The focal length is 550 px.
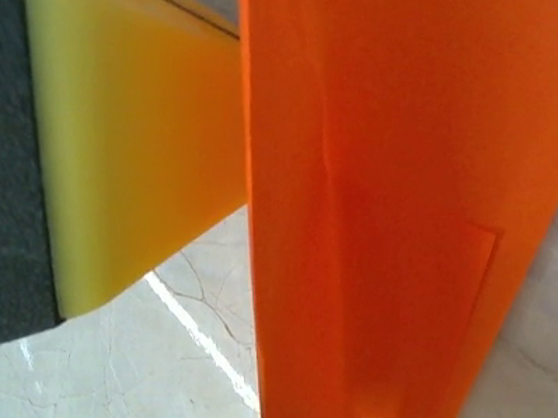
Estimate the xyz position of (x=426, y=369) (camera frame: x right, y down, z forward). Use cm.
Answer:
(2.7, 2.9, 9.6)

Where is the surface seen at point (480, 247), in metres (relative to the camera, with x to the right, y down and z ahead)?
(0.033, 0.006, 0.089)

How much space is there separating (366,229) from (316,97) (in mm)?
24

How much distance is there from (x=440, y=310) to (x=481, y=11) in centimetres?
4.8

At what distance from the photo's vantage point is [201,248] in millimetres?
130

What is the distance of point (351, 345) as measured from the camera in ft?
0.328

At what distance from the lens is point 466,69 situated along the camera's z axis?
0.283 feet

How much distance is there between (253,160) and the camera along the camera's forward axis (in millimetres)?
75

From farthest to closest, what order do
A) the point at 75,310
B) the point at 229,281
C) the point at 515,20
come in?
the point at 229,281
the point at 515,20
the point at 75,310

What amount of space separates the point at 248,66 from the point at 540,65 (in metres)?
0.043

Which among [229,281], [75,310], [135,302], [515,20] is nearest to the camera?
[75,310]

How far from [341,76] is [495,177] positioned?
31mm

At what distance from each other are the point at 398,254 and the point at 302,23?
0.042 metres

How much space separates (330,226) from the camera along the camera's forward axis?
98mm

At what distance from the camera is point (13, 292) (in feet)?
0.195

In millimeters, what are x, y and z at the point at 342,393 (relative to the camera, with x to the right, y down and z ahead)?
(12, 34, 100)

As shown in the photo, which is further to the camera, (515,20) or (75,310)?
(515,20)

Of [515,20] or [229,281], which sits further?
[229,281]

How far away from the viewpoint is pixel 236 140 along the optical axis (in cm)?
7.3

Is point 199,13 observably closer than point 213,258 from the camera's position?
Yes

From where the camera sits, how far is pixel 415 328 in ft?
0.314

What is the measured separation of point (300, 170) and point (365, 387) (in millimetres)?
43

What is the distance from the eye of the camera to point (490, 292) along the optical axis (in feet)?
0.293
